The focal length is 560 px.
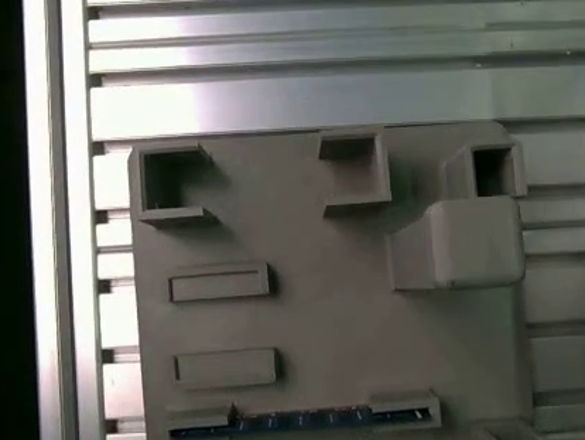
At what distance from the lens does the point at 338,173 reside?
317 mm

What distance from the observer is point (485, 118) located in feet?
1.078

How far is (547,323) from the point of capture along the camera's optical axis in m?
0.317

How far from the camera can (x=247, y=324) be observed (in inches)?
12.17

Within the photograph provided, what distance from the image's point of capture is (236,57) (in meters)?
0.334

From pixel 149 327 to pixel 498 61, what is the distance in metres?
0.253

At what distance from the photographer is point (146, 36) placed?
1.105ft

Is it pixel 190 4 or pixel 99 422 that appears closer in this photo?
pixel 99 422

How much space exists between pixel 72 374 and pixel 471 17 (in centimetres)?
31.1

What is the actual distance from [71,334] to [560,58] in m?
0.328

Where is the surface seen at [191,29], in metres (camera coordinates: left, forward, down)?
(0.059, 0.337, -0.110)

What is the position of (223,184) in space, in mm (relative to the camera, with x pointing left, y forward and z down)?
(38, 319, -19)

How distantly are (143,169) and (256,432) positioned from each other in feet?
0.476

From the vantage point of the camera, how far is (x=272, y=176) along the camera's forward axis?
318 millimetres

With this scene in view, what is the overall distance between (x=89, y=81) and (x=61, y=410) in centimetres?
19.0

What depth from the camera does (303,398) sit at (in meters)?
0.305

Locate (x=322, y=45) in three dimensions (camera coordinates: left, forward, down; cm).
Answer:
(-1.8, 33.5, -10.1)

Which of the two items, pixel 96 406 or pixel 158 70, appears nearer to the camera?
pixel 96 406

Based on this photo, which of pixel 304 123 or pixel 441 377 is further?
pixel 304 123

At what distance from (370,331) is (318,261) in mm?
49

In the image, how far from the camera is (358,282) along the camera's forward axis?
0.311 meters
